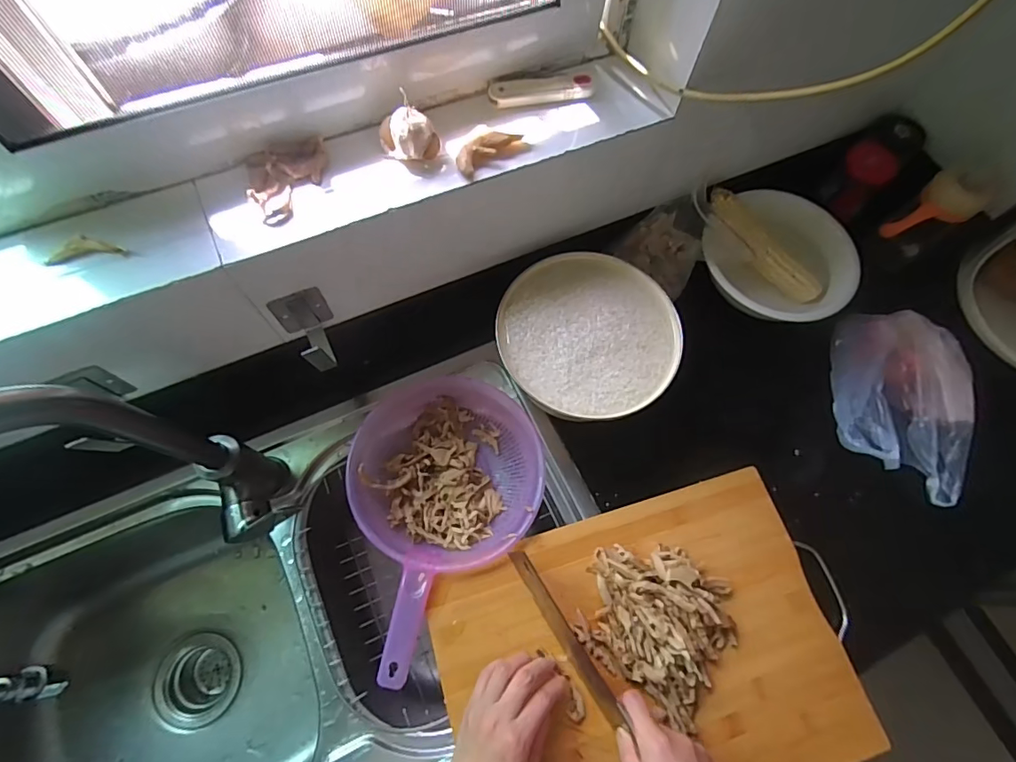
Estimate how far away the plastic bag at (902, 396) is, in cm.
58.6
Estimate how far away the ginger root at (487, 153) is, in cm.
45.3
